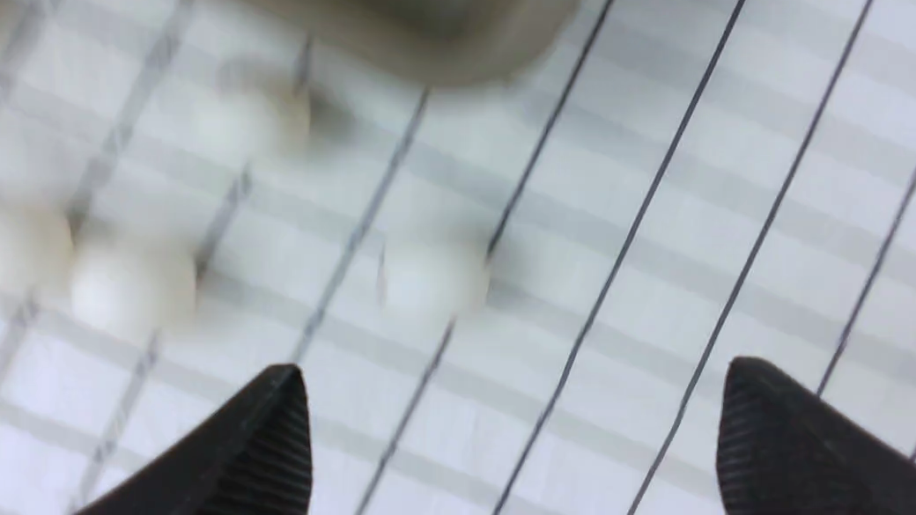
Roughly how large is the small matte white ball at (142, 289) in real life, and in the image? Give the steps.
Physical size ≈ 4.4 cm
Endpoints: (72, 275), (195, 300)
Size in pixels = √((195 - 72)² + (300 - 275)²) = 126 px
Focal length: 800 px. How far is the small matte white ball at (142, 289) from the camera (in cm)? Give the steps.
Distance = focal length × physical size / size in pixels = 800 × 4.4 / 126 = 27.9 cm
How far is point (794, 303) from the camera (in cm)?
31.9
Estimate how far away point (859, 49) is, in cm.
32.1
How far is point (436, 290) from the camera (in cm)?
29.4
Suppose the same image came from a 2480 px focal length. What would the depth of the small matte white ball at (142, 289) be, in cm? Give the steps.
Distance = focal length × physical size / size in pixels = 2480 × 4.4 / 126 = 86.6 cm
